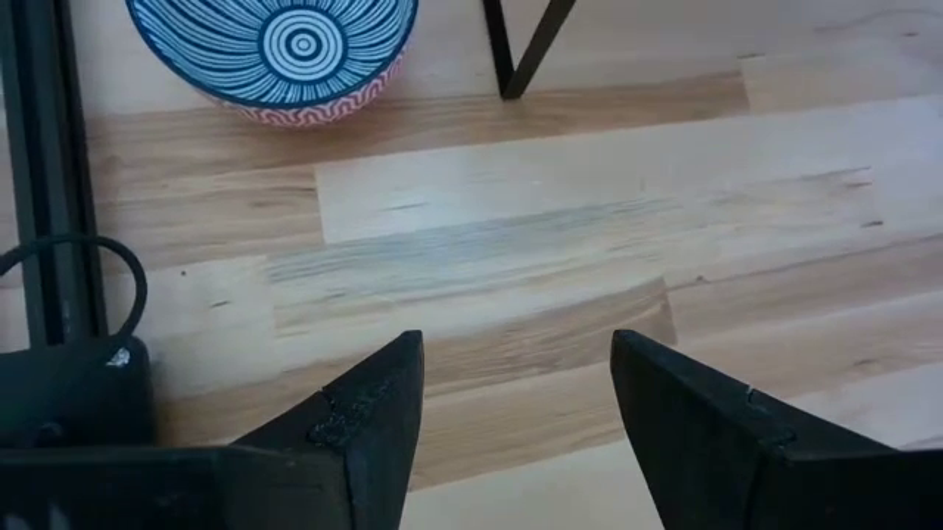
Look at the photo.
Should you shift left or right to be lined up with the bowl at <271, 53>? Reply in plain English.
Pretty sure it's left.
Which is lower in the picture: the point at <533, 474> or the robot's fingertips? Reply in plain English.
The point at <533, 474> is lower in the picture.
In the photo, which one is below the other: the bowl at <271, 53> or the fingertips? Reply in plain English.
The fingertips appear below the bowl at <271, 53> in the photo.
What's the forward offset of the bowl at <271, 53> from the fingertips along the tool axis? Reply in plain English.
Around 17.7 centimeters forward.
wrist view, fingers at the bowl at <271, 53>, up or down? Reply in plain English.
I'd say up.
